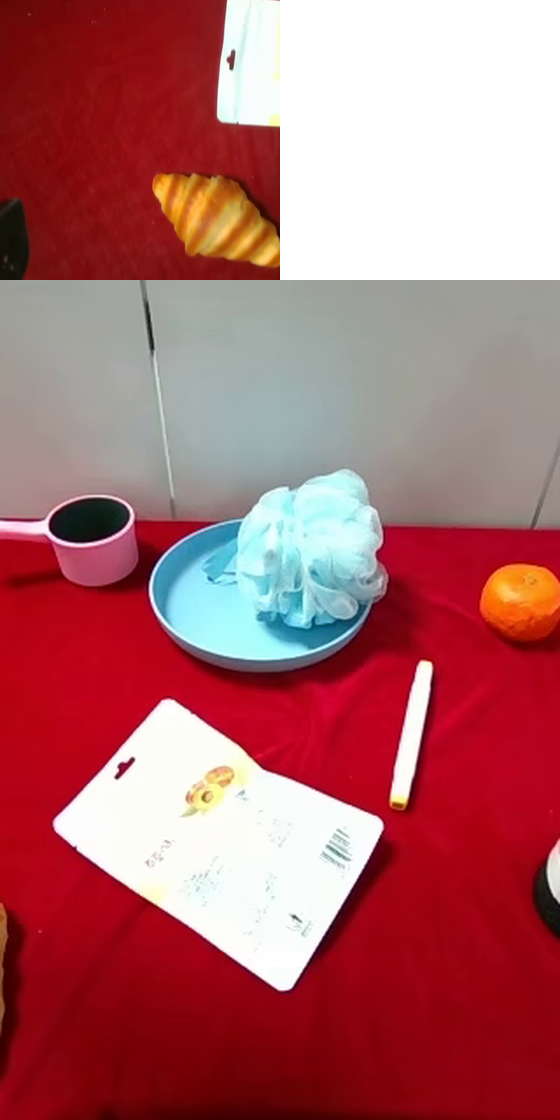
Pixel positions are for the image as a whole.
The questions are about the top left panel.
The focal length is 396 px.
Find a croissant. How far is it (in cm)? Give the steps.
Location: (220, 217)
Endpoints: (215, 257), (227, 178)
Size in the image = √((227 - 215)² + (257 - 178)²) = 80 px
Actual size ≈ 7.8 cm
Depth = focal length · actual size / size in the image = 396 · 7.8 / 80 = 38.6 cm
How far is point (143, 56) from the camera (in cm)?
44.7
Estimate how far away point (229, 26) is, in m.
0.414
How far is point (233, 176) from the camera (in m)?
0.430
